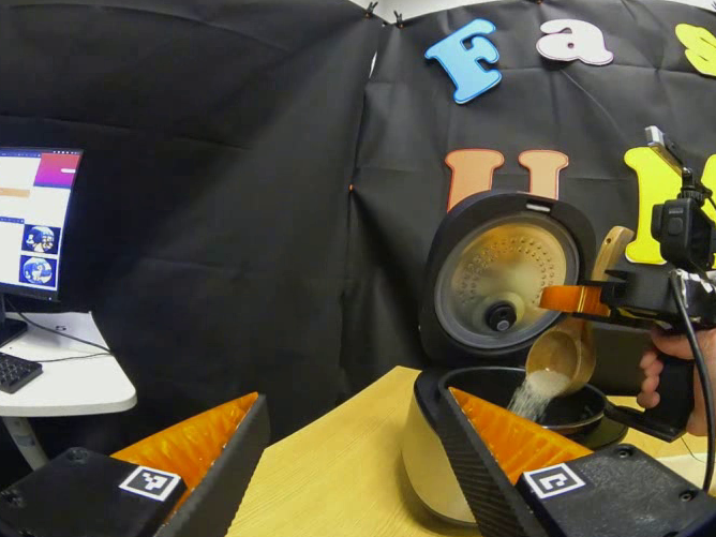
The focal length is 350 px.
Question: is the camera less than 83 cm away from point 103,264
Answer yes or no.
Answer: yes

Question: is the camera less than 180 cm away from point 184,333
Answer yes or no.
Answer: yes

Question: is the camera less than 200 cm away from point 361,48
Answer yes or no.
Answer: yes

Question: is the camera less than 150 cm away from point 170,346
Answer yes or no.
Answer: yes

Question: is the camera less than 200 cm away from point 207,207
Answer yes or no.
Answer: yes

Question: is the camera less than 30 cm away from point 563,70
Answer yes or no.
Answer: no

